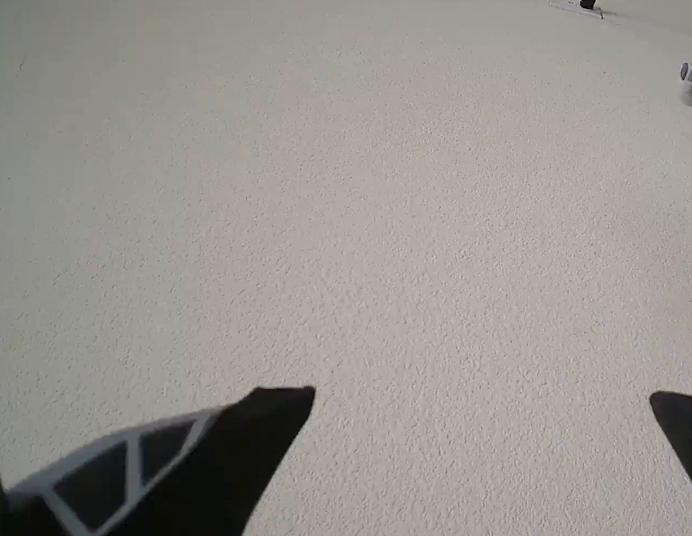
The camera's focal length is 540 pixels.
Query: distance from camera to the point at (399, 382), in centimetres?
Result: Close to 36.1 centimetres.
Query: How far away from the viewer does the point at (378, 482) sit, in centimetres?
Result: It's roughly 31.2 centimetres from the lens.
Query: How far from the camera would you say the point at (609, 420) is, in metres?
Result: Maybe 0.333 metres.
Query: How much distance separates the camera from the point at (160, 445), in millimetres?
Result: Close to 88 millimetres.
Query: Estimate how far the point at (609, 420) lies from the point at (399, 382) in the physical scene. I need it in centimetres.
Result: Straight line: 14.7 centimetres.
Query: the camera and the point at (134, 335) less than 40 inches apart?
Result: yes
